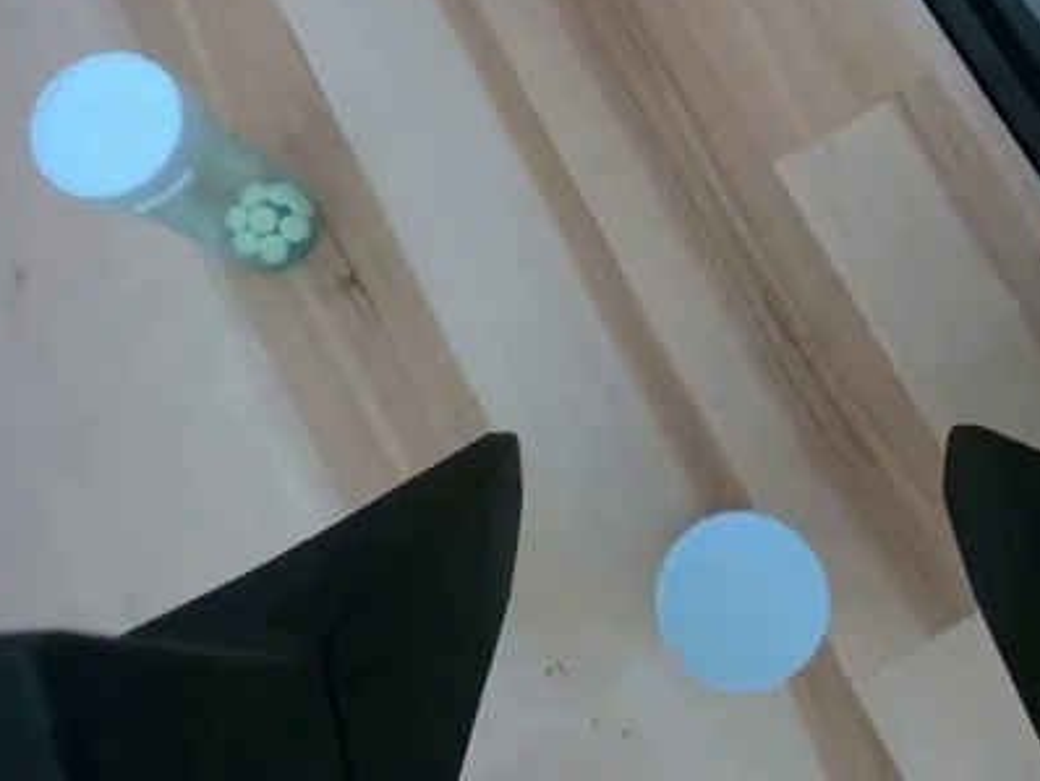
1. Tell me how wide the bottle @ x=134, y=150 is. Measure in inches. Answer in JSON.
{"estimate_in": 0.9}
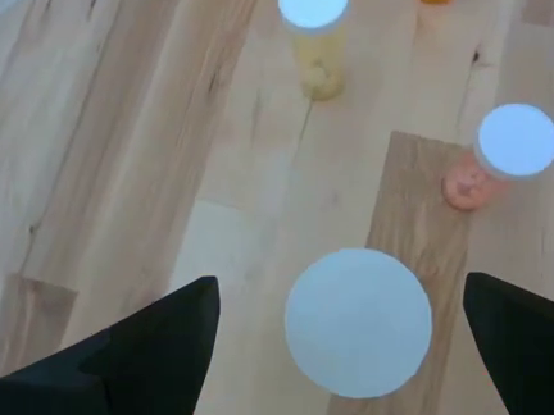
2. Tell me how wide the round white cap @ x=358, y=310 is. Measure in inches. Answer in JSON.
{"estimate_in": 1.8}
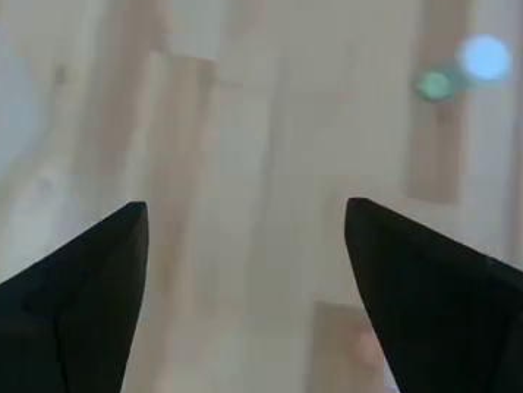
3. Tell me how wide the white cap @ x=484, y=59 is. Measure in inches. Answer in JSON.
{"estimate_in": 1.2}
